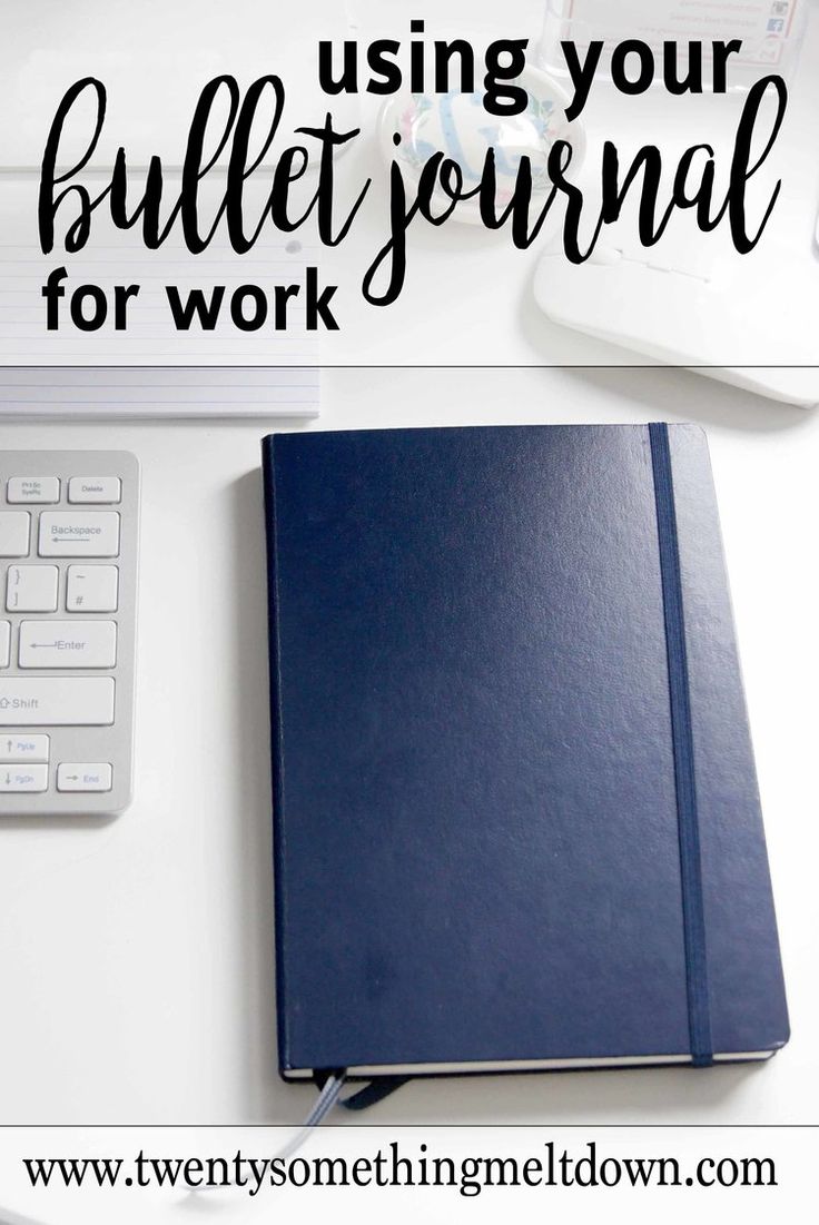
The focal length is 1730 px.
The camera is separated from the keyboard key at [68, 644] by 22 in.
The camera is separated from the point at [290, 859] by 21 in.
The camera is separated from the blue elastic closure strap at [683, 756] by 21 in.
The camera is separated from the point at [396, 89] by 26 in.
The camera is separated from the navy blue notebook at [509, 759] by 21 in.
The camera is separated from the point at [796, 566] by 23 in.
As the crow flies, the navy blue notebook at [509, 759] to the point at [546, 139] is 10 in.
In this image, the depth of the point at [546, 139] is roughly 25 in.
